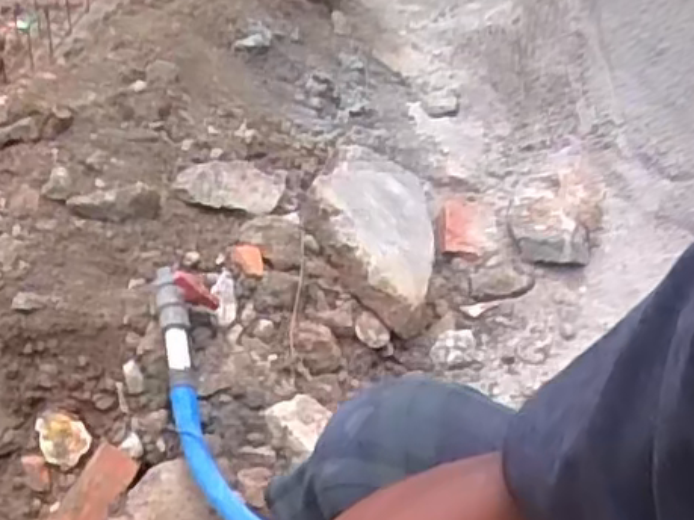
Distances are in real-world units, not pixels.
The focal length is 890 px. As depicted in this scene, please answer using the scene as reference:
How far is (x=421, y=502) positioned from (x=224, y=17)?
123.6cm

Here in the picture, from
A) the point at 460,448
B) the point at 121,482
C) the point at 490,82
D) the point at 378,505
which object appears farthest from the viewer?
the point at 490,82

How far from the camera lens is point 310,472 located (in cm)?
47.6

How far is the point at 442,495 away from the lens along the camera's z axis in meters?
0.383

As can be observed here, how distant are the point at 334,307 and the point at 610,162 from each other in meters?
0.488

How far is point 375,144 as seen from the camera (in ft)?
4.466

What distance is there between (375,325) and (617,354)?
75.8cm

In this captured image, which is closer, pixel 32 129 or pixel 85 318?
pixel 85 318

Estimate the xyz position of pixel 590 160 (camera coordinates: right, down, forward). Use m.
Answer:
(0.354, -0.145, 1.307)

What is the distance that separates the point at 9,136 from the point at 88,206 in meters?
0.169

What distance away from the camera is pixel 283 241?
1.080 metres

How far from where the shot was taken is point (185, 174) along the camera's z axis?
1073mm

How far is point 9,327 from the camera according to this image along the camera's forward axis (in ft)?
3.105

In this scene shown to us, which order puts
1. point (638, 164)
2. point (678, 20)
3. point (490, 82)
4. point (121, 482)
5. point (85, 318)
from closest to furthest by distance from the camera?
point (121, 482)
point (85, 318)
point (638, 164)
point (678, 20)
point (490, 82)

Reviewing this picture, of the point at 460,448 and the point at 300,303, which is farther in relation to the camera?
the point at 300,303

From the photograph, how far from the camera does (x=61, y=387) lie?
36.69 inches

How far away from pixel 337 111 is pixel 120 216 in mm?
490

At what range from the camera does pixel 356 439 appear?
1.502 feet

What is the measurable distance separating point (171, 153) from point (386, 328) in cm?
34.7

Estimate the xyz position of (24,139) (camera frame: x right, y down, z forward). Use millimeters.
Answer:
(-398, -149, 1084)

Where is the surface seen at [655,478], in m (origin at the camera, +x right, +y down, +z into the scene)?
(0.098, 0.070, 0.288)

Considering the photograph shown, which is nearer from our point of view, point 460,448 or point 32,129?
point 460,448

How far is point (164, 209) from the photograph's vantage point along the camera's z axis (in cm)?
104.0
